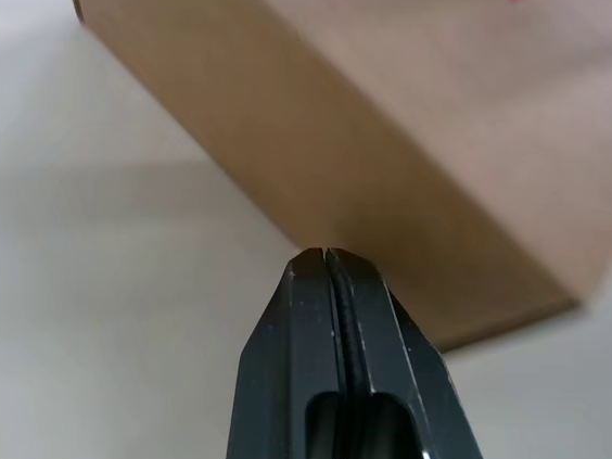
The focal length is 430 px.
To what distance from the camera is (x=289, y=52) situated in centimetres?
7.2

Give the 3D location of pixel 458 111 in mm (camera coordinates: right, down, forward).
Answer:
(25, -20, 72)

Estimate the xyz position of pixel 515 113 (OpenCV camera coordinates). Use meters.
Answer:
(0.036, -0.020, 0.074)

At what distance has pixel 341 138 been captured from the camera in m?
0.075

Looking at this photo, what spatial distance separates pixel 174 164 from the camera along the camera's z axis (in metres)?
0.119

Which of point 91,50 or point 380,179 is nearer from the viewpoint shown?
point 380,179

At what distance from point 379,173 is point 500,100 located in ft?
0.080

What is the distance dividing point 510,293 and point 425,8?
5.4 cm

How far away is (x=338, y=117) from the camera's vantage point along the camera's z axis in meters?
0.073

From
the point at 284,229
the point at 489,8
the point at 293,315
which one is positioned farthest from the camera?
the point at 284,229

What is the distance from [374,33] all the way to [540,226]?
0.042m

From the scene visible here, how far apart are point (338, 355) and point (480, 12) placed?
0.237 ft

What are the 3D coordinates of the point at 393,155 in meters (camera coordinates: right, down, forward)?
(0.014, -0.012, 0.071)

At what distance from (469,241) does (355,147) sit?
2.5 cm

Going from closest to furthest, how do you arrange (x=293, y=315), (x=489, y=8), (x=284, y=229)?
(x=293, y=315) → (x=489, y=8) → (x=284, y=229)

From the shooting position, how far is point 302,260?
0.257ft

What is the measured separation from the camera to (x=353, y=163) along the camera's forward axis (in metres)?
0.076

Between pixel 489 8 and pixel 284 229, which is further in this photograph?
pixel 284 229

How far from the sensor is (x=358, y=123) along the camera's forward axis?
71 mm

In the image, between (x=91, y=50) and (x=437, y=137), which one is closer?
(x=437, y=137)

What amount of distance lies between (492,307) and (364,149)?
0.036 meters

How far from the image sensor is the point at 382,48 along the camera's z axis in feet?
0.240

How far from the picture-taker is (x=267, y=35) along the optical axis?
7.3 cm
